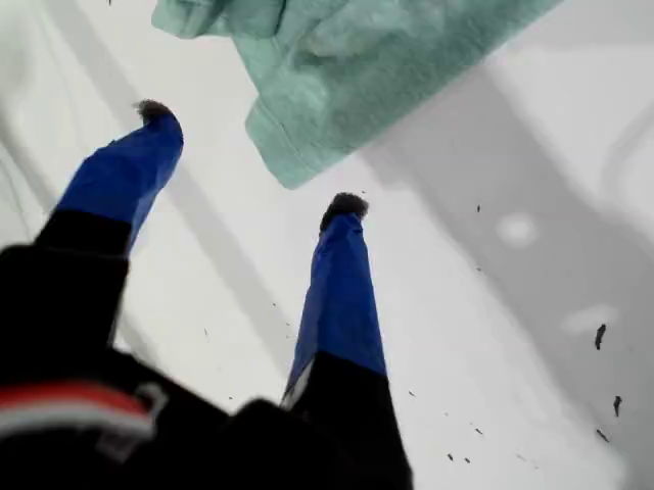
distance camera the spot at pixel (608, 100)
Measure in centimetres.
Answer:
It's about 16.5 cm away.
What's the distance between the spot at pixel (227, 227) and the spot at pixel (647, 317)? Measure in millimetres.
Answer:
roughly 208 mm
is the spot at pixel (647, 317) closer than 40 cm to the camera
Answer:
yes
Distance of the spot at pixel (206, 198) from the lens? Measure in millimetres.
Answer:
Looks like 294 mm.
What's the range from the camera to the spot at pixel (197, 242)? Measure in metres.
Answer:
Its depth is about 0.315 m.
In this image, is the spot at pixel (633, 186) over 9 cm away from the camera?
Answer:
yes
